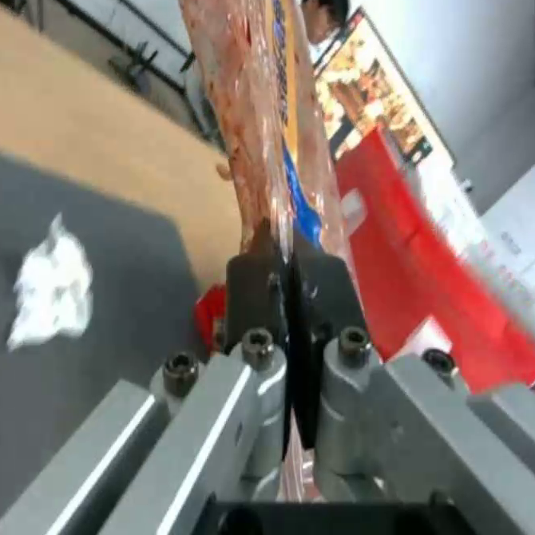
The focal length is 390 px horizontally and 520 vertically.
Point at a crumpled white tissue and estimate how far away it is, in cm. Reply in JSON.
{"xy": [49, 293], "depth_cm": 34.2}
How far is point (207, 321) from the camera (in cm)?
50.8
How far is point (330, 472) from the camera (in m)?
0.103
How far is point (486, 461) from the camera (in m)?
0.065
